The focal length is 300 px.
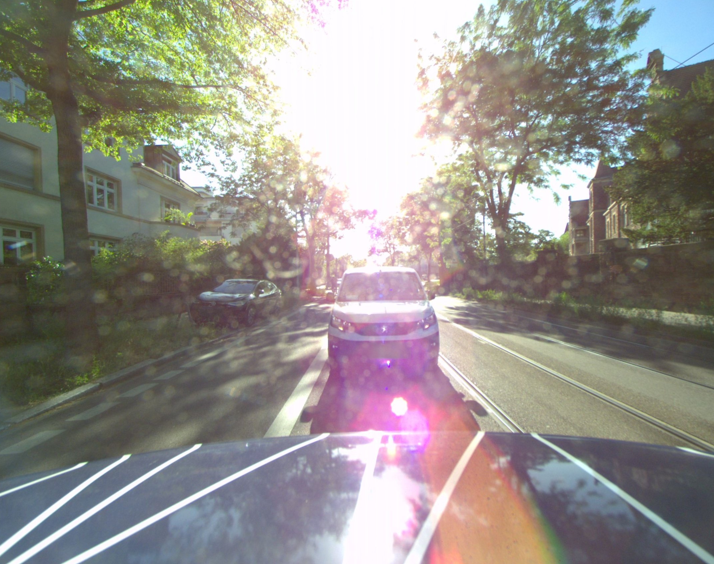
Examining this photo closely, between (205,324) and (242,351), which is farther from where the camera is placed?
(205,324)

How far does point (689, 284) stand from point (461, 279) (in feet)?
77.1

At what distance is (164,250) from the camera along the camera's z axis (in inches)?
743

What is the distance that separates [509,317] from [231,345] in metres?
10.2

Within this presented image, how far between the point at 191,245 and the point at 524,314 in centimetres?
1917

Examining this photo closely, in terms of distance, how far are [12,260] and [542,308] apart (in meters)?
22.6

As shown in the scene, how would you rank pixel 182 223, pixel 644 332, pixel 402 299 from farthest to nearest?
pixel 182 223 → pixel 644 332 → pixel 402 299

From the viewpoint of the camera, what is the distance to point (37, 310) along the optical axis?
831 centimetres

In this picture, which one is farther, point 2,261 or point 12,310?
point 2,261

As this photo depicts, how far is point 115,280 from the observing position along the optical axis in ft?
34.9

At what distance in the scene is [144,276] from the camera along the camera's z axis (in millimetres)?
12299

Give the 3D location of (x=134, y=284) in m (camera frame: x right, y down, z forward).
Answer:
(-8.02, 0.10, 11.67)

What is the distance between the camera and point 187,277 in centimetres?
1447

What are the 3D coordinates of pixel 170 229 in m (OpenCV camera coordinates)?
(-11.64, -3.35, 20.06)

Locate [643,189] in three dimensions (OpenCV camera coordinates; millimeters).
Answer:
(13078, -4194, 12720)

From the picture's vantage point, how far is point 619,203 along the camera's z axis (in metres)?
14.5

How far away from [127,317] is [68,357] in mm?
6279

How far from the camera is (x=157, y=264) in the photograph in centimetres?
1466

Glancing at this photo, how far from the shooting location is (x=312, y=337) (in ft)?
29.4

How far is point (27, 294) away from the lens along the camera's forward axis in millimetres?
8060

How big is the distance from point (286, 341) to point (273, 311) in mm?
4790

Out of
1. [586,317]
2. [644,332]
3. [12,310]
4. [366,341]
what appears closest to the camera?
[366,341]

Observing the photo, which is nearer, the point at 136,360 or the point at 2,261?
the point at 136,360
